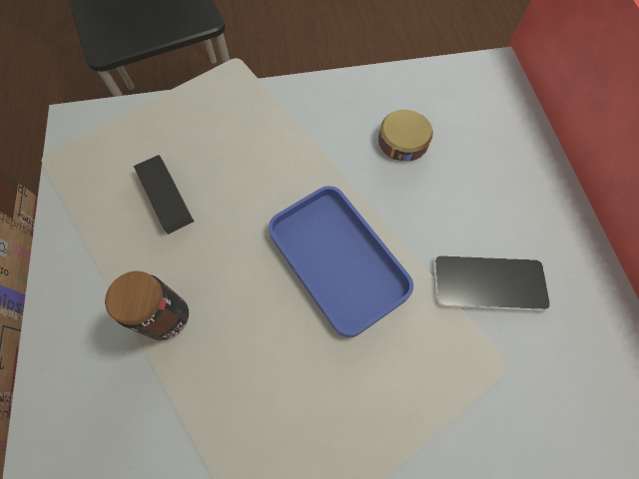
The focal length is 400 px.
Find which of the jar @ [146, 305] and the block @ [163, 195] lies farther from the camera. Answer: The block, by depth.
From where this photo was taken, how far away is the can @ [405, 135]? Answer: Maybe 24.9 inches.
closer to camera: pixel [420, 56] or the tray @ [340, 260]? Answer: The tray @ [340, 260] is closer to the camera.
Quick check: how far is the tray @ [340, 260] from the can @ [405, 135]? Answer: approx 9.1 inches
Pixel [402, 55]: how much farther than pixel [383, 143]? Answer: 47.1 inches behind.
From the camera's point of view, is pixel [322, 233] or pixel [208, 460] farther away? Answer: Pixel [322, 233], it's more distant.
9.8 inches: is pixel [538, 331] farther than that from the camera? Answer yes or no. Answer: Yes
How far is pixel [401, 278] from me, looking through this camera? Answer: I'd say 22.4 inches.
